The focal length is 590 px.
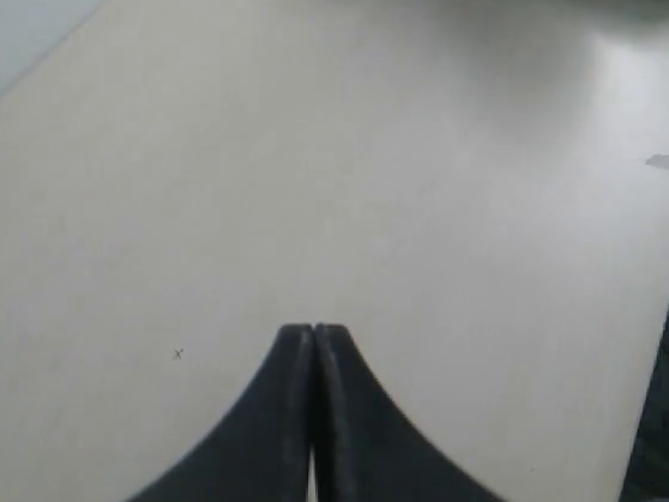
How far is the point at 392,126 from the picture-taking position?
56.9 cm

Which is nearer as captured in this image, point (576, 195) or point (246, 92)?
point (576, 195)

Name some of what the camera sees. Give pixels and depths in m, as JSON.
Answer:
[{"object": "bare table", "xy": [411, 164], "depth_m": 0.541}]

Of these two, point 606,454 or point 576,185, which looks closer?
point 606,454

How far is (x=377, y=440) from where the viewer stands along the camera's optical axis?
0.078 metres

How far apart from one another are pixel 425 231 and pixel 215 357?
200 mm

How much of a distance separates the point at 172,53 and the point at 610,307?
52.3 cm

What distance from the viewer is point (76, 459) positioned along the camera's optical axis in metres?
0.436

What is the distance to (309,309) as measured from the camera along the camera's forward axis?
1.566 feet

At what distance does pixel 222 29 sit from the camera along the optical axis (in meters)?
0.678

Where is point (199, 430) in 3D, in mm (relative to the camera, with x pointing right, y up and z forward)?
(-98, -130, 437)

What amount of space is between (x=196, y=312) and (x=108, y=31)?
41.7cm

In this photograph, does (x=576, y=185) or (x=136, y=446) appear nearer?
(x=136, y=446)

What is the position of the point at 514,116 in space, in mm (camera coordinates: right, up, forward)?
(169, 126, 556)

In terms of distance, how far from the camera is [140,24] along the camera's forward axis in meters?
0.701

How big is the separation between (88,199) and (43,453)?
0.775 ft

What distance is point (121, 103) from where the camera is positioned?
0.633 metres

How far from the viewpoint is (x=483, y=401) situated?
42.5 cm
